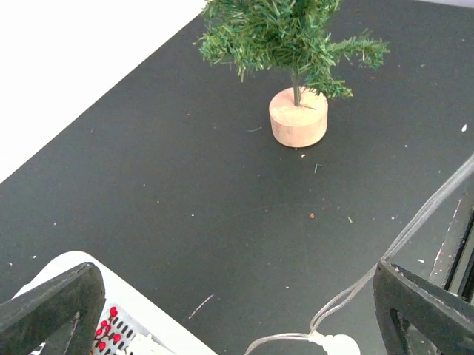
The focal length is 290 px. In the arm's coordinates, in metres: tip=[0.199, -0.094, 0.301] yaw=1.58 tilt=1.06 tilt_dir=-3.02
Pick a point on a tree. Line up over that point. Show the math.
Tree: at (254, 35)
Going straight down, the gripper lands at: (287, 349)
Gap right in the image ~ 0.000 m
Gap up in the image ~ 0.267 m
Image right, in the arm's axes = (cos(yaw), sin(yaw)) = (cos(1.58), sin(1.58)) = (-0.009, 1.000)
Image up, in the arm's axes = (-sin(yaw), cos(yaw)) = (-1.000, -0.009)
Move = gap right * image right + gap up * image up = 0.000 * (-0.009, 1.000) + 0.267 * (-1.000, -0.009) = (-0.267, -0.002) m
Goal = tip + move = (0.199, -0.094) + (-0.267, -0.002) = (-0.068, -0.096) m
Length of the move = sqrt((-0.267)**2 + (-0.002)**2) = 0.267 m
Lined up before the move (within 0.02 m)? 0.267 >= 0.02, so no
